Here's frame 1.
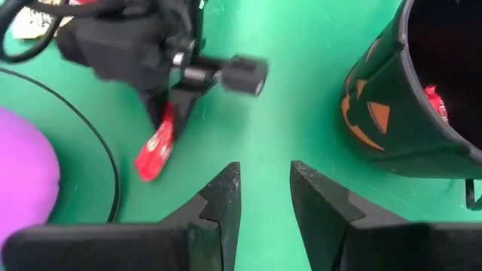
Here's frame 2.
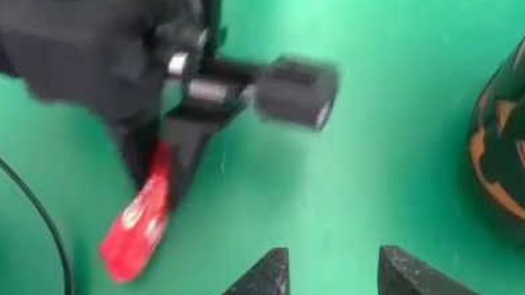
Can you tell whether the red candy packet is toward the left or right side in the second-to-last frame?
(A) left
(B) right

A

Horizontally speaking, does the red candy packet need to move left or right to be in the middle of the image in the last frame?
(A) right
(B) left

A

